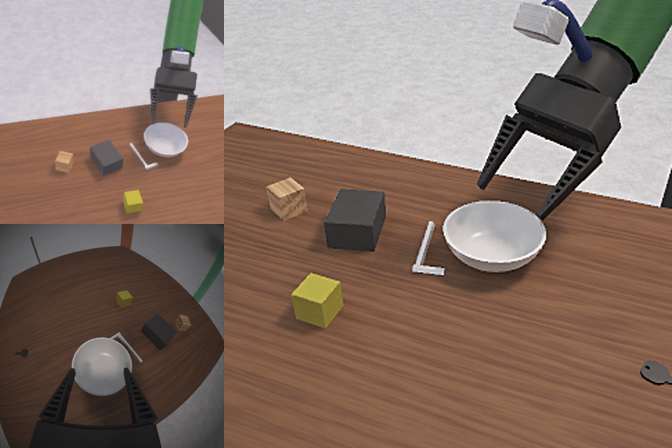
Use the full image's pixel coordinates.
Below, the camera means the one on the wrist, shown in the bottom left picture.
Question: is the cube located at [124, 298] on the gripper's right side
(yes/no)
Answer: yes

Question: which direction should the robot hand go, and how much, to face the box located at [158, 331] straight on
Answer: right by 4.6 inches, up by 1.0 inches

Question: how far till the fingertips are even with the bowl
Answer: 1.9 inches

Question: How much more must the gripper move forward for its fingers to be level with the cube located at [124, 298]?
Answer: 6.1 inches

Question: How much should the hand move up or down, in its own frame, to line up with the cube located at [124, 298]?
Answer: up by 3.1 inches

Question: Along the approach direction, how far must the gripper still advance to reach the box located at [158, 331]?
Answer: 3.1 inches

